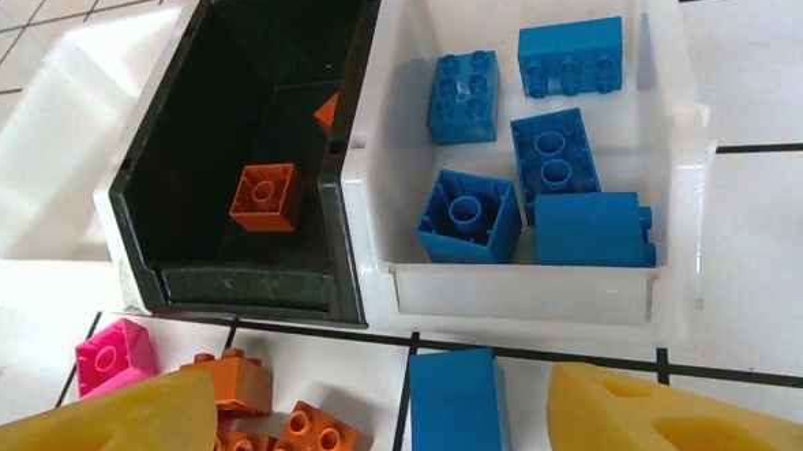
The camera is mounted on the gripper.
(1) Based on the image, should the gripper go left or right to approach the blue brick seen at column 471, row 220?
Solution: Right.
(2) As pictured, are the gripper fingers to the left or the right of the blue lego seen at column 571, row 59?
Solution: Left.
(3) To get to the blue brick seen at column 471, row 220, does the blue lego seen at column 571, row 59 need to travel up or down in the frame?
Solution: Down.
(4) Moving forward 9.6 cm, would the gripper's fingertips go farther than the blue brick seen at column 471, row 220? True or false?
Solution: False.
